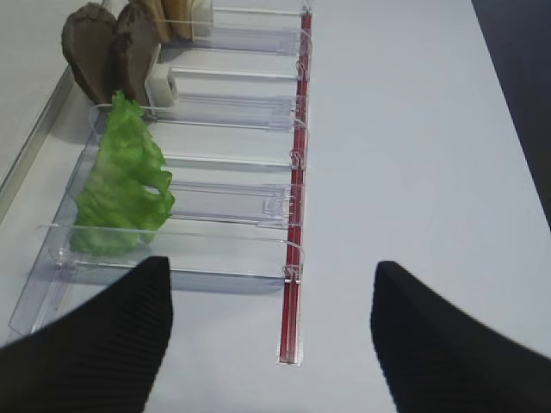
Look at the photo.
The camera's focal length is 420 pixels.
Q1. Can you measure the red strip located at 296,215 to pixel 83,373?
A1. about 27.5 centimeters

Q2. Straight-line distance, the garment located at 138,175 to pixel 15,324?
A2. I can't spot any garment.

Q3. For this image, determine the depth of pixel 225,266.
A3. about 31.3 centimeters

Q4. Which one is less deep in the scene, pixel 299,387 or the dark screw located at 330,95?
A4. I can't see the dark screw here.

